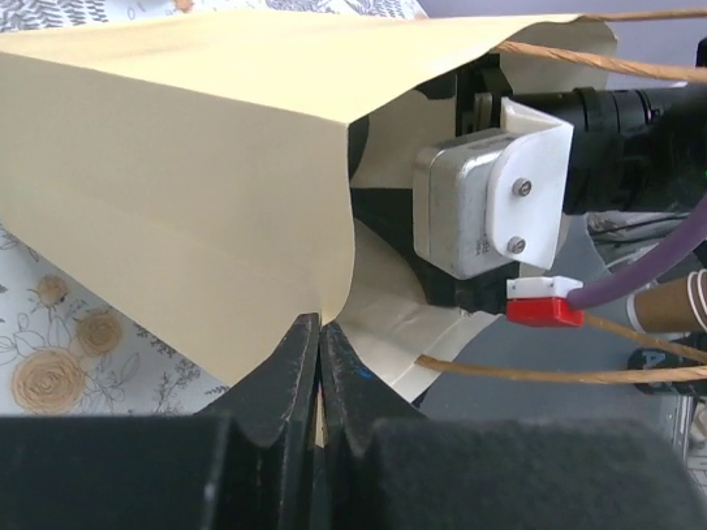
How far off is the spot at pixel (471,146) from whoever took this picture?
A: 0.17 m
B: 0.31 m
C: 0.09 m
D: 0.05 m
A
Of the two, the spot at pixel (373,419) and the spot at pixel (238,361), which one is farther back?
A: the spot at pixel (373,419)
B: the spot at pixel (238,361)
B
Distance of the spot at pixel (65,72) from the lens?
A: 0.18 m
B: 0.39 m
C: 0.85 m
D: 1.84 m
A
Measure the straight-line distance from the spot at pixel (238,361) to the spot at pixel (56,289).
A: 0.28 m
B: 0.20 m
B
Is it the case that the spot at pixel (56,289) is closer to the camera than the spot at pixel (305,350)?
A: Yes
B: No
B
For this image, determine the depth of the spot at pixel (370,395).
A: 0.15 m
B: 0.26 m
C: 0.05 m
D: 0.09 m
D
